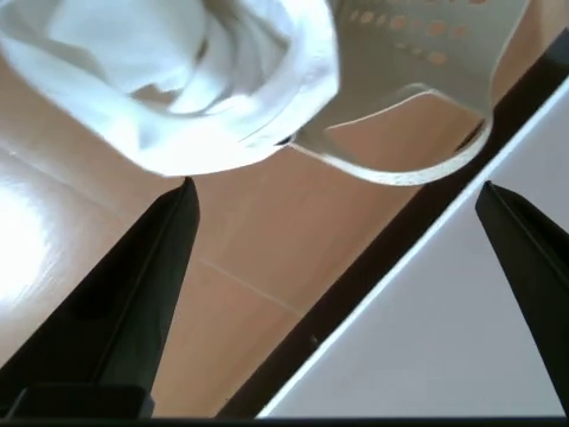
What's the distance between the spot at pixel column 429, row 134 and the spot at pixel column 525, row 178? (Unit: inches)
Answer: 7.5 inches
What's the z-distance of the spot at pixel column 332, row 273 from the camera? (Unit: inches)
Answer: 32.7 inches
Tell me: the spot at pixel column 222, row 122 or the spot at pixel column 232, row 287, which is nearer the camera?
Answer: The spot at pixel column 222, row 122
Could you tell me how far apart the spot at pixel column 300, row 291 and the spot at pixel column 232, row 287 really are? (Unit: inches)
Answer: 5.8 inches
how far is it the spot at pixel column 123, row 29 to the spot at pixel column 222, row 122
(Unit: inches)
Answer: 3.5 inches
